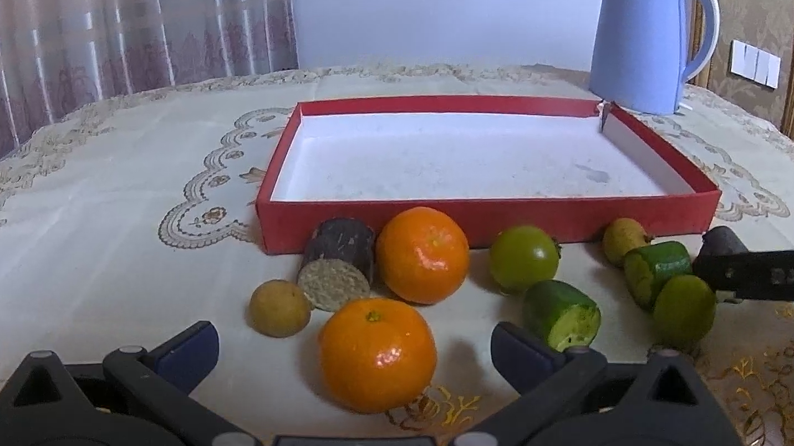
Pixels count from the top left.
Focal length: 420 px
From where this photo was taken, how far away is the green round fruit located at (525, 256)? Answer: 18.2 cm.
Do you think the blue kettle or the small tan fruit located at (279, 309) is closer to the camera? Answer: The small tan fruit.
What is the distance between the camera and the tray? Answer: 31.6 cm.
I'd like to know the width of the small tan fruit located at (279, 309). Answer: 2.7 cm.
